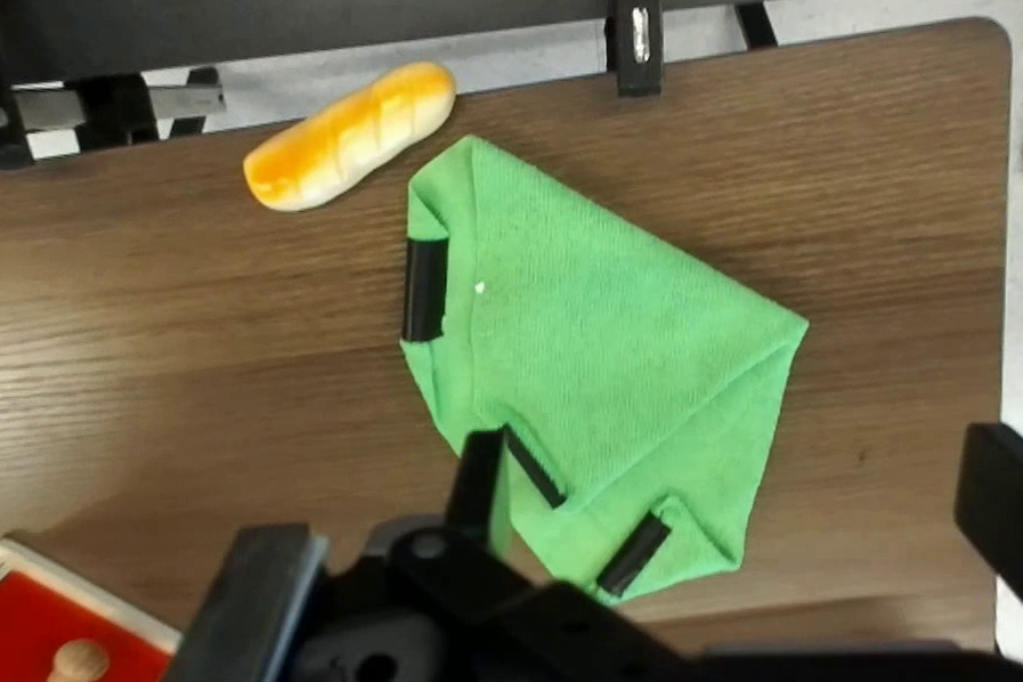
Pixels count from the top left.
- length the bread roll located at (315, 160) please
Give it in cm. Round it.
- approx. 10 centimetres
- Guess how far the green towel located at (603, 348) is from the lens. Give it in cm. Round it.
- approx. 40 centimetres
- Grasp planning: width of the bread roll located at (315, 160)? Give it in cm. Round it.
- approx. 3 centimetres
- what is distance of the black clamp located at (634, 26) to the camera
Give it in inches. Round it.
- approx. 13 inches
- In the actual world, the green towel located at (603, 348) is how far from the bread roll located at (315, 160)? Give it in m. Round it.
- approx. 0.15 metres
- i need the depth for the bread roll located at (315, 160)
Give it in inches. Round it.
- approx. 14 inches
